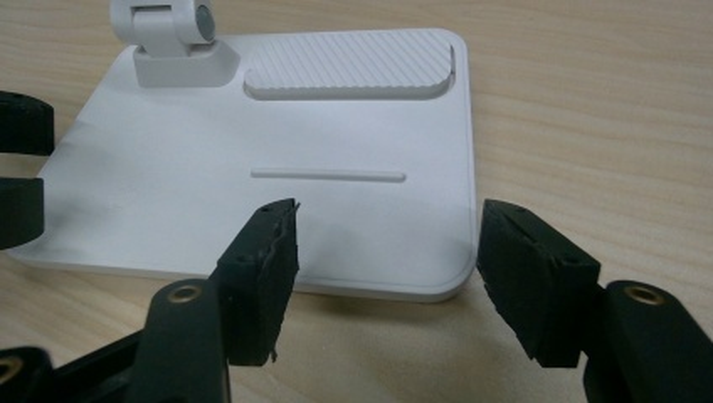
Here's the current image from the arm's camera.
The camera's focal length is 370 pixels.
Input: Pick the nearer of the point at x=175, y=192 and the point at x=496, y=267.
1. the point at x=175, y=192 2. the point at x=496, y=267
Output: 2. the point at x=496, y=267
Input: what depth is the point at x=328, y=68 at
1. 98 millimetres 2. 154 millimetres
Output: 2. 154 millimetres
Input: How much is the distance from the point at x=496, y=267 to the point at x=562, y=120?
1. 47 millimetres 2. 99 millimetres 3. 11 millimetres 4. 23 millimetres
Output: 2. 99 millimetres
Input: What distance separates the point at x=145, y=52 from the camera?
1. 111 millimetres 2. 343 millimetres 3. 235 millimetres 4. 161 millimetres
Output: 4. 161 millimetres
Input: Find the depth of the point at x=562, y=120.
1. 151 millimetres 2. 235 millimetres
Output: 1. 151 millimetres
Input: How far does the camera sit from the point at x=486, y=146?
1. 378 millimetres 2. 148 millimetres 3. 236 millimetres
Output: 2. 148 millimetres
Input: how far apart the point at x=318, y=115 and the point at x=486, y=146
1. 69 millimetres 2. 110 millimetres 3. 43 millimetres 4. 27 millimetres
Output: 1. 69 millimetres
